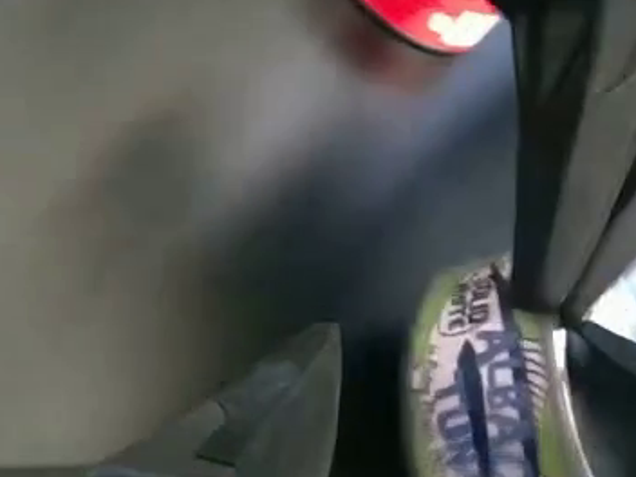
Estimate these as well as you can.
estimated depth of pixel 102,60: 0.147 m
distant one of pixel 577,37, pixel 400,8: Pixel 400,8
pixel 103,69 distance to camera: 0.146 m
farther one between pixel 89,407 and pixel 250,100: Pixel 250,100
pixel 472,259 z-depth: 0.181 m
